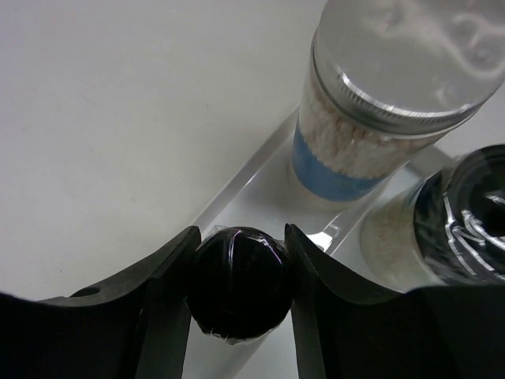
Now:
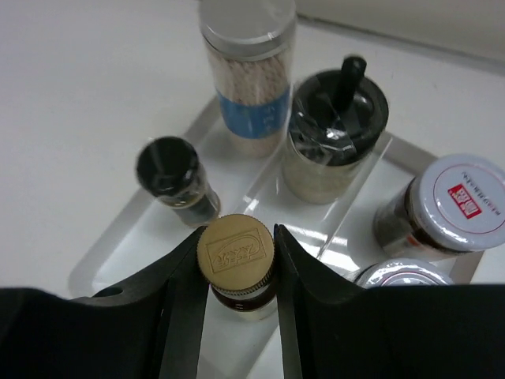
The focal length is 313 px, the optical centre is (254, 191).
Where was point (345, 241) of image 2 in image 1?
hidden
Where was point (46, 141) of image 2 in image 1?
[52, 152]
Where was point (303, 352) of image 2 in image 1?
on the gripper
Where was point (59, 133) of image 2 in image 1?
[69, 143]
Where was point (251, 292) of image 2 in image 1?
moved
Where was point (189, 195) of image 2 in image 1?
moved
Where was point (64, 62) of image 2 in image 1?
[82, 45]
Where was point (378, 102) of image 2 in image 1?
out of view
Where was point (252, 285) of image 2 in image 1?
moved
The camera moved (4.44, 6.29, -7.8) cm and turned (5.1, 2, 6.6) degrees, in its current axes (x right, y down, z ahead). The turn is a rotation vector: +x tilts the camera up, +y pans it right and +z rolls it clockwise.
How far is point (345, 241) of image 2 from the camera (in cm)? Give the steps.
In image 1: hidden, so can't triangulate
Depth: about 27.4 cm
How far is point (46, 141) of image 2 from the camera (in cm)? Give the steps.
In image 1: (52, 152)
Lens distortion: small
Without the rotation = (52, 152) rotated by (-5.1, -2, -6.6) degrees = (35, 204)
Disparity in y = 204 - 141 = 63 px
Pixels from centre = 204 - 191 = 13 px
Depth = (focal length * move down - pixels from centre * move ahead) / disparity = (313 * 6.29 - 13 * (-7.8)) / 63 = (1968.77 - (-101.4)) / 63 = 2070.17 / 63 = 32.9 cm
